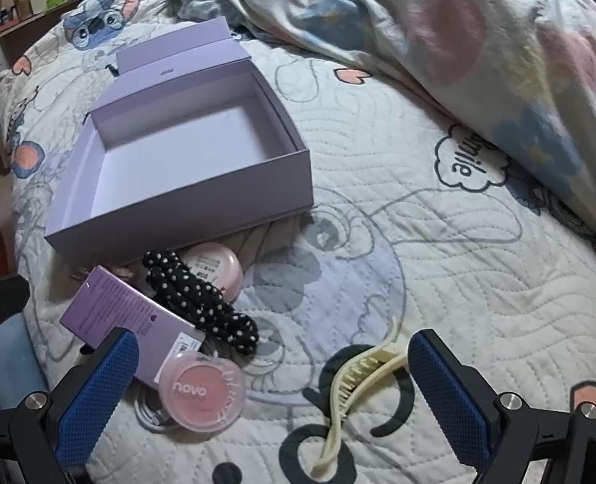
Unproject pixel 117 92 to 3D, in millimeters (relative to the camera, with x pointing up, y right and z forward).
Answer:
(207, -246, 369)

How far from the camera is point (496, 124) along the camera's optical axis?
0.990 ft

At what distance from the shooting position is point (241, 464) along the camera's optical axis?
161mm

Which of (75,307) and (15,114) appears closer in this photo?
(75,307)

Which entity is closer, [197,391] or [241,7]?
[197,391]

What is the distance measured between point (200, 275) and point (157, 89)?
0.865ft

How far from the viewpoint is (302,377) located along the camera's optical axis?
0.203 metres

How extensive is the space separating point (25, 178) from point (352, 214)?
416 millimetres

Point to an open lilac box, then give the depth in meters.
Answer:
(195,201), 0.227 meters

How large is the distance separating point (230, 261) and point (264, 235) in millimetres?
42

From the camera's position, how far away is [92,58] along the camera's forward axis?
0.549 metres

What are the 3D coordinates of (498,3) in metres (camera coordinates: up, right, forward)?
(0.264, 0.234, 0.244)

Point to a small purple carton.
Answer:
[121,309]

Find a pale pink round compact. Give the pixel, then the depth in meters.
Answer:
(222, 267), 0.234 meters

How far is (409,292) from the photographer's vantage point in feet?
0.783

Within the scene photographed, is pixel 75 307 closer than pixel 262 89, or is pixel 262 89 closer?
pixel 75 307

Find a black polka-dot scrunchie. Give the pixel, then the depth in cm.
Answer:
(200, 295), 20.4 cm

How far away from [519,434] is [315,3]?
2.005ft

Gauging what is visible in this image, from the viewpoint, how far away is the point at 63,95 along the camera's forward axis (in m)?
0.458

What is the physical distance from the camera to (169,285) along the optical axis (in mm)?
204

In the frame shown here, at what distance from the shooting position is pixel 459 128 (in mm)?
362
